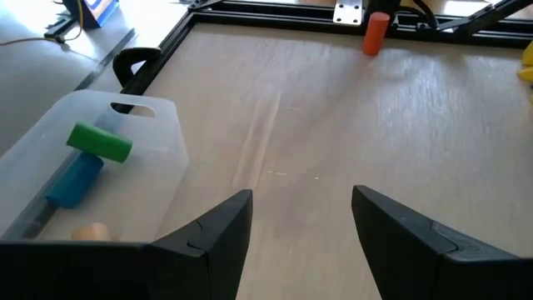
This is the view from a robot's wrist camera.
I'm about to grab the green cylinder at (95, 141). How wide is it? No need to be exact.
Answer:
0.03 m
Work out how far the green cylinder at (95, 141) is from the camera's viewpoint. No need to be exact.
Answer:
0.30 m
In this picture, how far from the camera is the blue block at (69, 188)? No need to be exact.
Answer:
0.29 m
